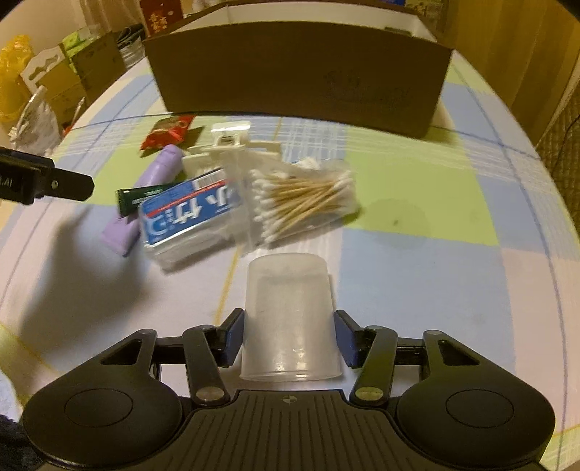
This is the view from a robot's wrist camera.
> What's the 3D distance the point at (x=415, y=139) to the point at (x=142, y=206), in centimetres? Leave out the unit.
28.2
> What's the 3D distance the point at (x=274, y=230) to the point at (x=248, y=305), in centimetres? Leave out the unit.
6.8
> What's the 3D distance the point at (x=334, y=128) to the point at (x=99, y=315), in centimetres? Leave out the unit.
29.3
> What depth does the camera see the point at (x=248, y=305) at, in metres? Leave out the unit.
0.136
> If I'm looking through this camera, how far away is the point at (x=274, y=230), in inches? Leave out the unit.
7.4
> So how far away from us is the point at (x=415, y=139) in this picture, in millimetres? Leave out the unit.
262
